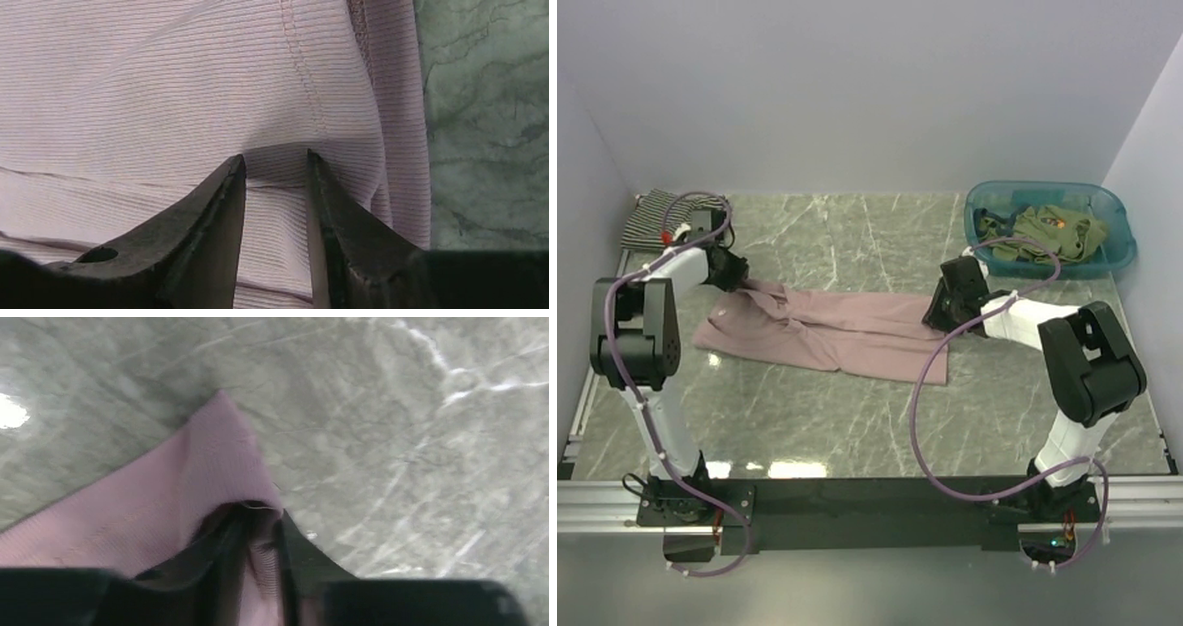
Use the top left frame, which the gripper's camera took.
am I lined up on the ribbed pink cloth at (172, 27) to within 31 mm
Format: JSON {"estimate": false}
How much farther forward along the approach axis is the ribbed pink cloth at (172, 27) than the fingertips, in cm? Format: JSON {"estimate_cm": 4}
